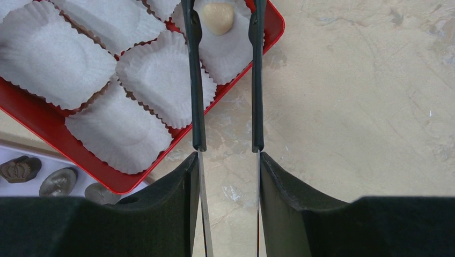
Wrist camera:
forward fingertip travel left to the chocolate at column 19, row 169 ... 2.3 cm
end effector advance needed to reach the red box at column 34, row 112 ... 4.5 cm
the red box at column 34, row 112 side relative to gripper (left/right) ... left
